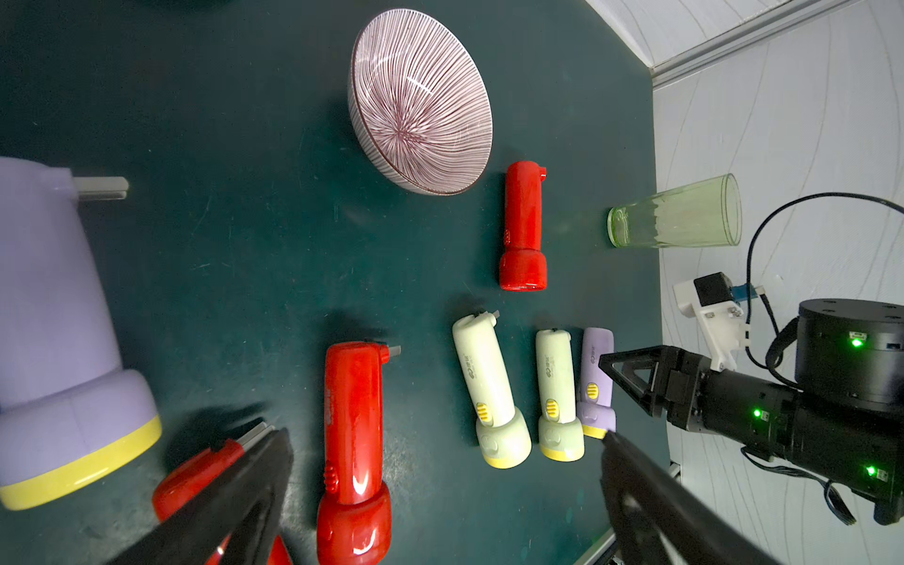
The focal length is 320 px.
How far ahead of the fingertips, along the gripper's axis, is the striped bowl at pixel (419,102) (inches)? ~8.5in
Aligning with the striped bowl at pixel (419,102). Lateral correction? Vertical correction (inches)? 0.8in to the left, 3.4in up
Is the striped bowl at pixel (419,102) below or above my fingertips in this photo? above
